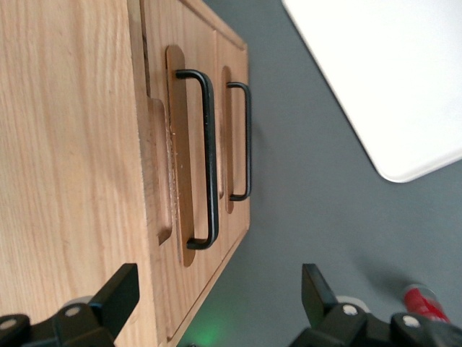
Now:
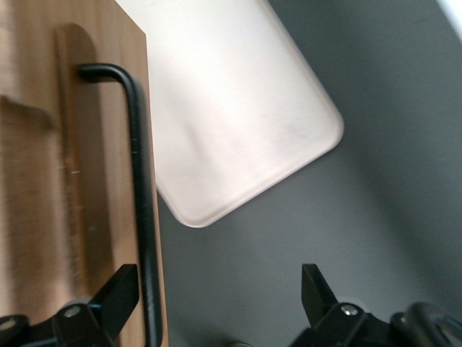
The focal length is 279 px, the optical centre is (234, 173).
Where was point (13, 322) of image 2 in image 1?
on the gripper
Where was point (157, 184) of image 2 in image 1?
[361, 141]
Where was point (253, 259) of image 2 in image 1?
[449, 214]
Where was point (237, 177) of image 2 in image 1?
[448, 138]
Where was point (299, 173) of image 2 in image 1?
out of view
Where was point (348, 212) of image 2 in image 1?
out of view
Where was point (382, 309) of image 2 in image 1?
out of view
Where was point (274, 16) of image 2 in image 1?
out of view
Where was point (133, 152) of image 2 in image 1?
moved
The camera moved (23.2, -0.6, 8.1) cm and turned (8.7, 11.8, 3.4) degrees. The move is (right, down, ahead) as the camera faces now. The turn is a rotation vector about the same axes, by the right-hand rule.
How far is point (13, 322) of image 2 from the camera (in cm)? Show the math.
Match in image 1: it moves with the camera, so can't triangulate
Depth by eye ≈ 9.0 cm
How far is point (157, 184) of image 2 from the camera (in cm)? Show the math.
Match in image 1: (361, 141)
Lens distortion: small
Corrected for the turn = (361, 141) rotated by (-8.7, -11.8, -3.4) degrees = (295, 179)
Shift in x = 295 - 157 = 138 px
Pixels from centre = 295 - 234 = 61 px
Depth = (focal length · move right - pixels from centre · move ahead) / shift = (279 · 23.2 - 61 · 8.1) / 138 = (6472.8 - 494.1) / 138 = 5978.7 / 138 = 43.3 cm
